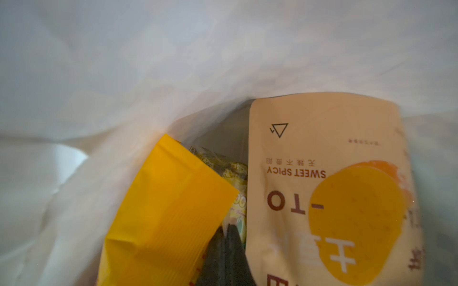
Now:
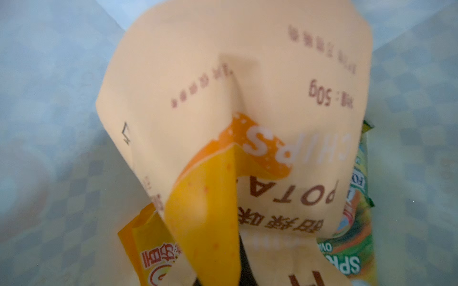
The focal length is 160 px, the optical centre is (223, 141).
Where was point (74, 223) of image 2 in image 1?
hidden
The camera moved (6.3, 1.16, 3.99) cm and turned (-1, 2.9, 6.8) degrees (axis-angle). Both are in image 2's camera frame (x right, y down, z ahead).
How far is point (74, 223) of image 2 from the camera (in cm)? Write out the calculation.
Match in image 1: hidden, so can't triangulate
Estimated depth: about 11.5 cm
